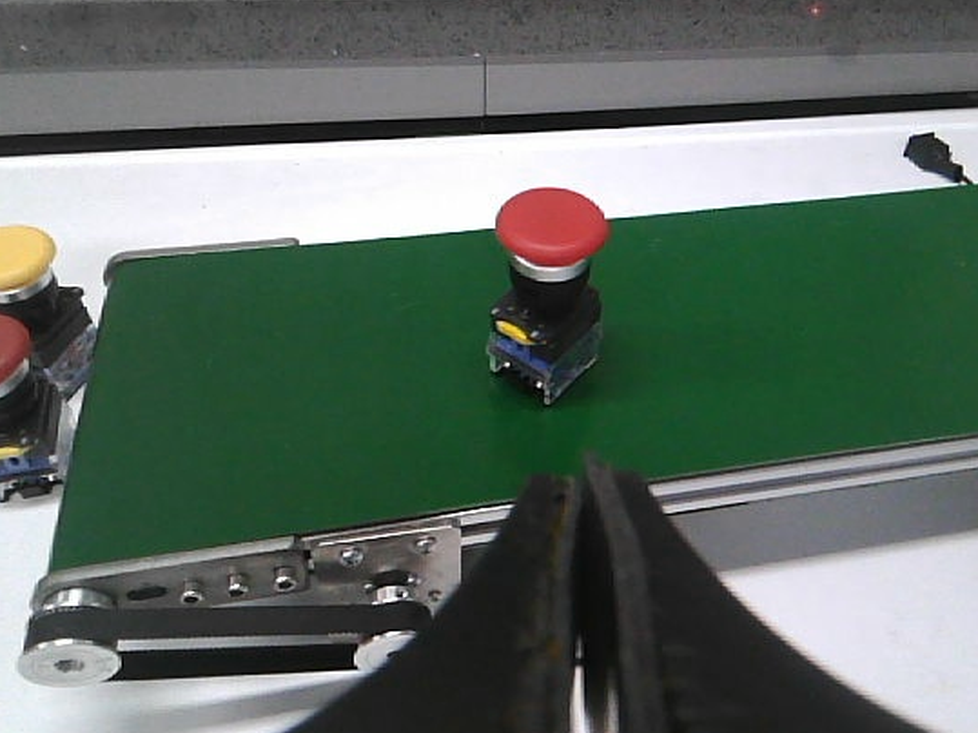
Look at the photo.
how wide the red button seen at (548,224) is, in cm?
3.8cm
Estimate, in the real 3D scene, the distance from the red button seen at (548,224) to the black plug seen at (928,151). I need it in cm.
39.6cm
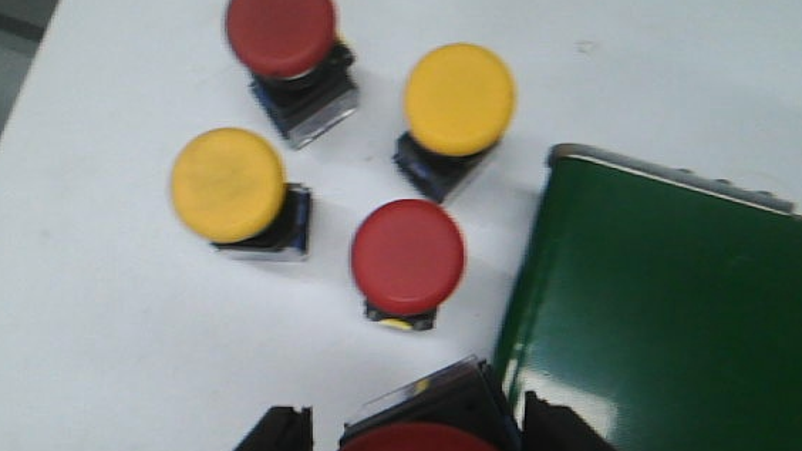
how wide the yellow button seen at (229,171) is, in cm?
3.7cm
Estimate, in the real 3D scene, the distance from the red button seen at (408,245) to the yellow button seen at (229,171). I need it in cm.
6.4cm
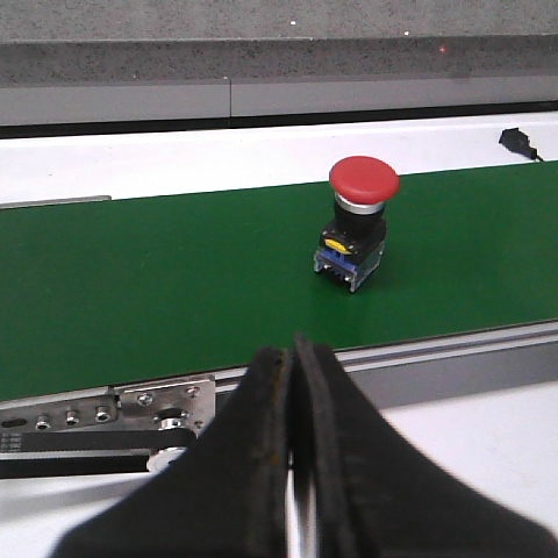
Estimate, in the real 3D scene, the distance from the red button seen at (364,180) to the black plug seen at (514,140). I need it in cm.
36.7cm
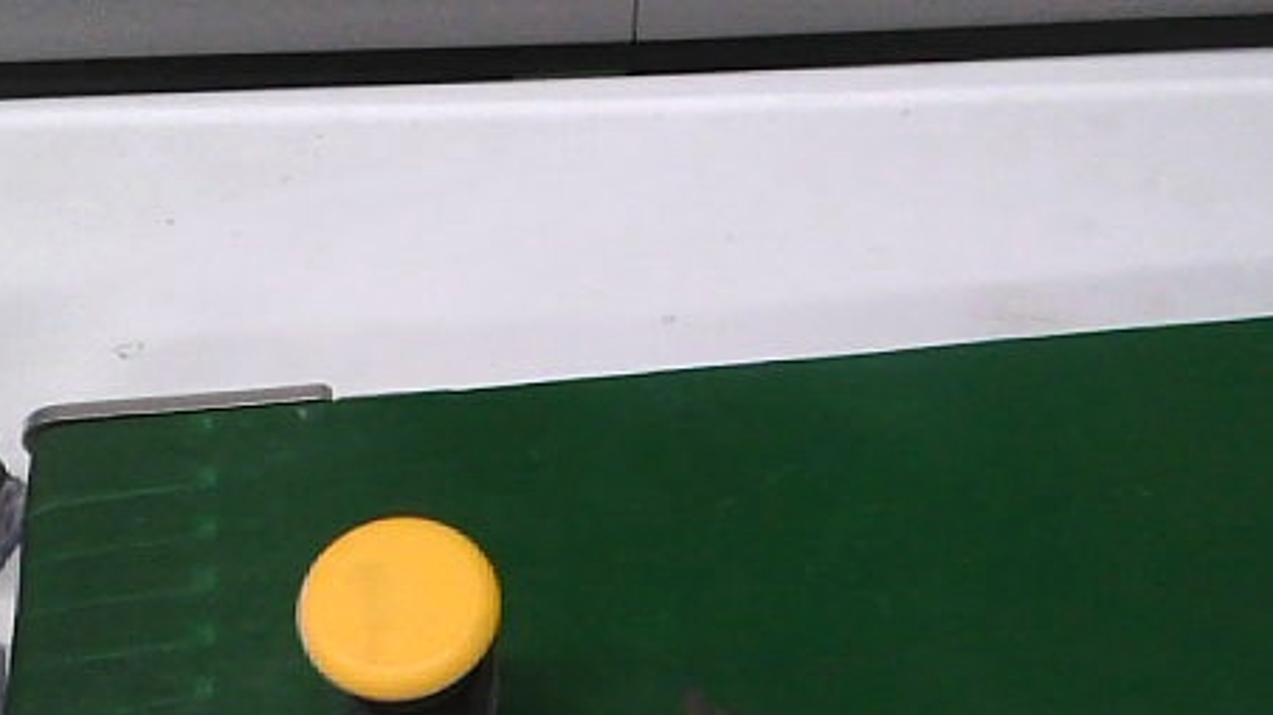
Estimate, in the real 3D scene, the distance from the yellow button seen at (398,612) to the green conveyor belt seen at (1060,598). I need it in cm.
17.7cm
